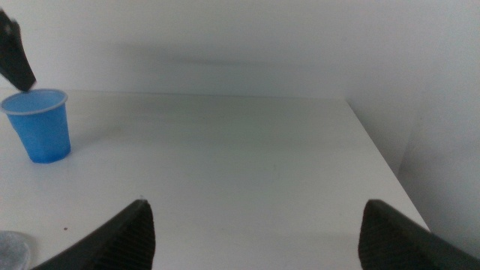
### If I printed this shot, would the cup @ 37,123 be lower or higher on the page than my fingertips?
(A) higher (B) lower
A

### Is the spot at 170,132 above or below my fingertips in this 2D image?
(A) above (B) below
A

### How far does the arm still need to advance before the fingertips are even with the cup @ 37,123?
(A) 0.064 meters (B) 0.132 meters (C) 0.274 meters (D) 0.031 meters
C

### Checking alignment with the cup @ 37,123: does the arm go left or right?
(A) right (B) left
B

